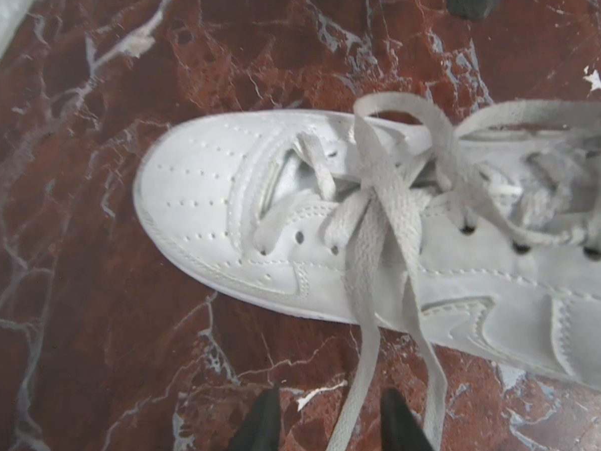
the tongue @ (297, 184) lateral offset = 1 centimetre to the left.
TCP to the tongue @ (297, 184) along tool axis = 6 centimetres.
